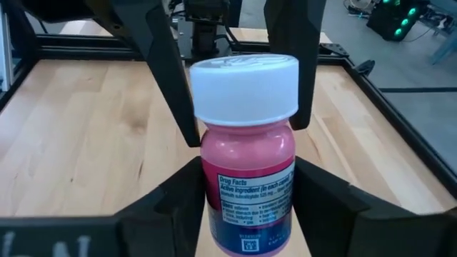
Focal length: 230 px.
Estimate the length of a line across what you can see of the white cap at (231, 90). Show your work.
Physical span ≈ 3.6 cm
Edges: (192, 90), (298, 90)
Span in the image = 298 - 192 = 106 px
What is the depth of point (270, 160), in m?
0.079
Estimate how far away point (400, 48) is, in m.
2.780
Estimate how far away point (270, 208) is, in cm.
8.4
